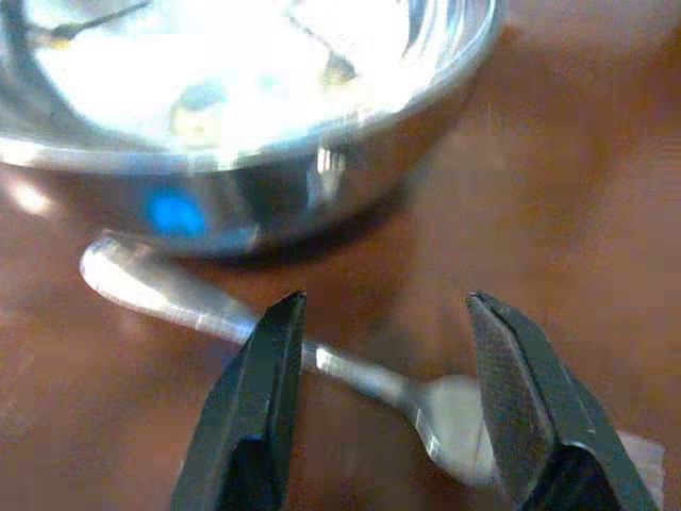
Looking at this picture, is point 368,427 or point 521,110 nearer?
point 368,427

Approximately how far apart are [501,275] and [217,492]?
0.105 metres

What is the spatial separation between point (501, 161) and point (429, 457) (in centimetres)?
11.7

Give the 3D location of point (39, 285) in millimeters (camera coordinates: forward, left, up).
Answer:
(131, 93, -11)

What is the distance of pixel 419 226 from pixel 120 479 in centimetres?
11.1

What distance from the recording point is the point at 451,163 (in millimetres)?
168

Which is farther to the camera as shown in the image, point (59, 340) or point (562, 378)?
point (59, 340)

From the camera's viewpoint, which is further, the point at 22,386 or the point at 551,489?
the point at 22,386

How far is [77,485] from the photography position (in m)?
0.098

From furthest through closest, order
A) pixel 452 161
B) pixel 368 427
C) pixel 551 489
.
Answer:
pixel 452 161 → pixel 368 427 → pixel 551 489

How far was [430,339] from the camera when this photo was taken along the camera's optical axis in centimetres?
12.2

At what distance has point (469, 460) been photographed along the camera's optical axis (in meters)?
0.097

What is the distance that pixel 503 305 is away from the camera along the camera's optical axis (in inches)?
3.75

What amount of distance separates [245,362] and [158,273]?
52 millimetres

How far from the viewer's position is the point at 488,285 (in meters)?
0.134

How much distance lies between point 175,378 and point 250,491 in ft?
0.177

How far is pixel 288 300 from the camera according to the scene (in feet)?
0.319

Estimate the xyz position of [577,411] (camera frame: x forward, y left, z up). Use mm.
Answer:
(69, -38, -26)

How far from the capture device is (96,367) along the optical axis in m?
0.115

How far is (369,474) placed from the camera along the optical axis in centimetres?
10.0

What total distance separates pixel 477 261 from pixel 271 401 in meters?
0.092

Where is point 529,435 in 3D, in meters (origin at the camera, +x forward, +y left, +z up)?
(0.072, -0.032, -0.031)

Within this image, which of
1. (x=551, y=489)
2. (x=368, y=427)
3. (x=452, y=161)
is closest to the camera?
(x=551, y=489)
